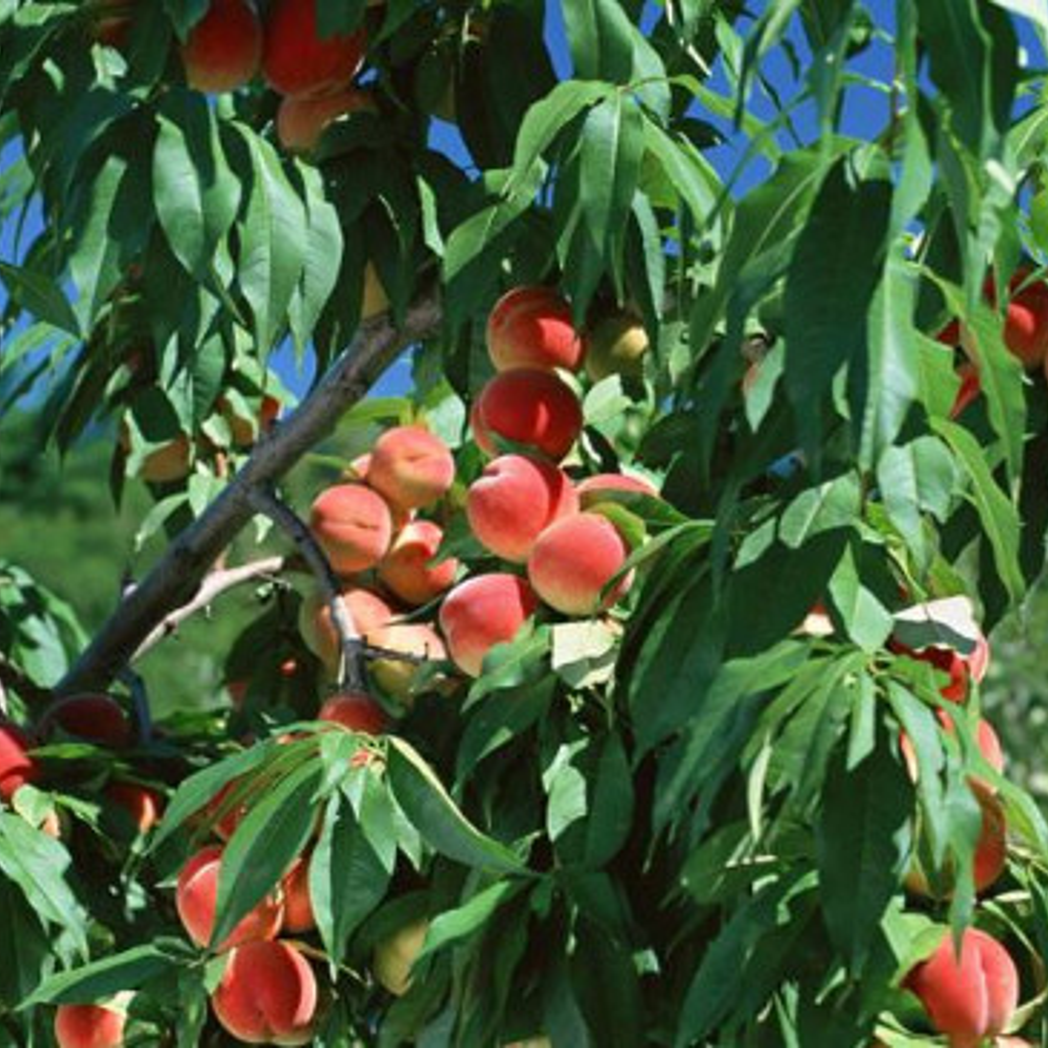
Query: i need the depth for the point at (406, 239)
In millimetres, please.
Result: roughly 2497 millimetres
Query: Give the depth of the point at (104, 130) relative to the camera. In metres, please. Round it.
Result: roughly 2.32 metres
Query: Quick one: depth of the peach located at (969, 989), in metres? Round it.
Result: roughly 2.18 metres
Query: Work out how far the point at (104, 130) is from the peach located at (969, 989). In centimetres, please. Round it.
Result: roughly 79 centimetres
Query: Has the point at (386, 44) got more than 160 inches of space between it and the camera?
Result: nope
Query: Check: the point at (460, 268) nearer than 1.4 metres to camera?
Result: nope
